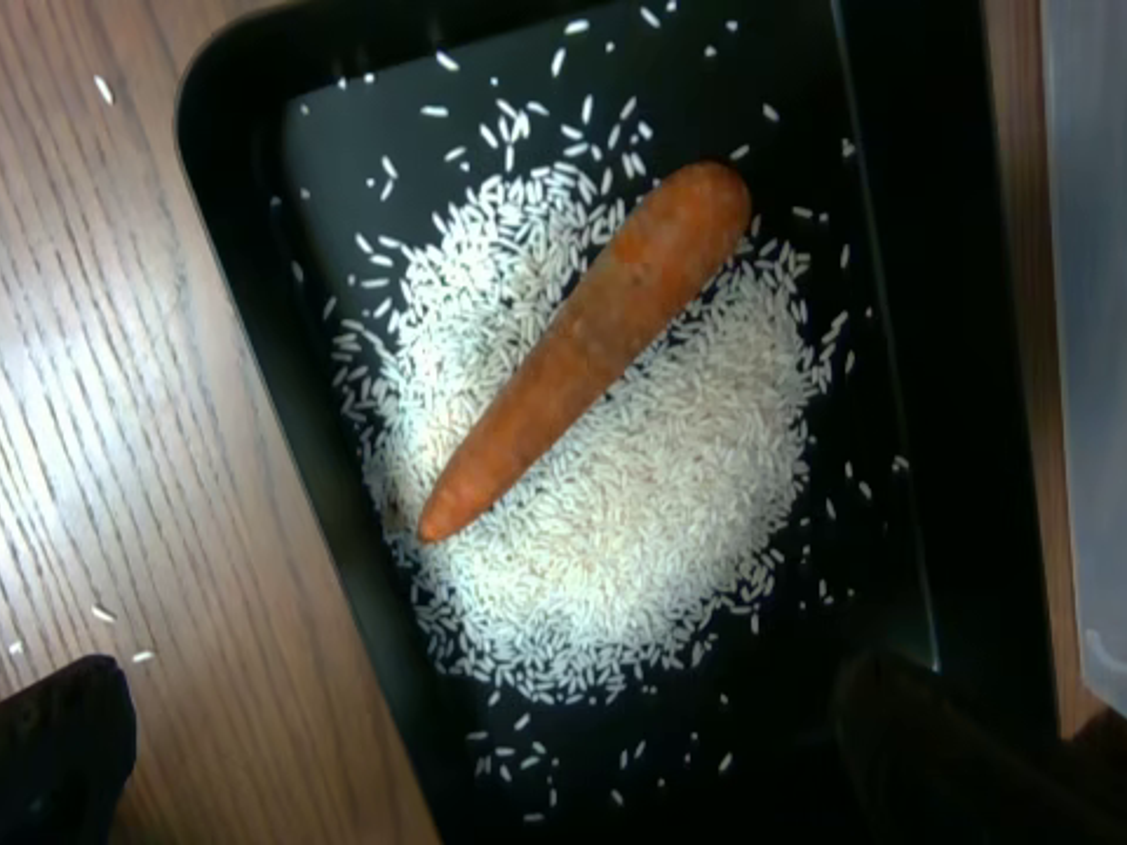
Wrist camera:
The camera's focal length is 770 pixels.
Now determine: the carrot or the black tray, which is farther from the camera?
It's the black tray.
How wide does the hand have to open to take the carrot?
roughly 22 millimetres
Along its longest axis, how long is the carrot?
About 128 millimetres, I think.
